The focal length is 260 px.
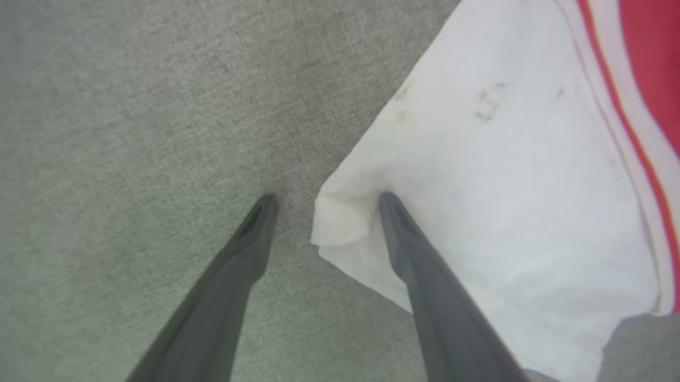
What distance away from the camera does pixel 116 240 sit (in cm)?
9.6

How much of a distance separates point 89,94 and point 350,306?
0.125m

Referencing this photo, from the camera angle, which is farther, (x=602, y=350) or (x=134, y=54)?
(x=602, y=350)

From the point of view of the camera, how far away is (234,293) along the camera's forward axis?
0.232 feet

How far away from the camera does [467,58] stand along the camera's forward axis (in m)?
0.092

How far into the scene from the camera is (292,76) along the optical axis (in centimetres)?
8.8

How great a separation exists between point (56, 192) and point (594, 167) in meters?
0.207

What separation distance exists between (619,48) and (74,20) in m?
0.197

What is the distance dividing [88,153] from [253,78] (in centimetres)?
6.7

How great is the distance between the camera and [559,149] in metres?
0.097

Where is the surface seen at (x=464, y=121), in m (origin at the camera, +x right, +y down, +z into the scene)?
(0.047, -0.023, 0.095)

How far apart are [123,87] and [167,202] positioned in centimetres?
4.3

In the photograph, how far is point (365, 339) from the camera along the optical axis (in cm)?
10.4

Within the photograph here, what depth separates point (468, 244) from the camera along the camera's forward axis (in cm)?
10.2

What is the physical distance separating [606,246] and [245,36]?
0.527 feet

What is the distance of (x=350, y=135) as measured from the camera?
9.1cm

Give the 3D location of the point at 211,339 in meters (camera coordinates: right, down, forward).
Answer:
(-0.030, 0.038, 0.061)

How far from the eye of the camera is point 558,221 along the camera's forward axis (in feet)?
0.325

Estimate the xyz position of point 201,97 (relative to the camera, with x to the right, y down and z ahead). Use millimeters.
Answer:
(-47, -29, 89)
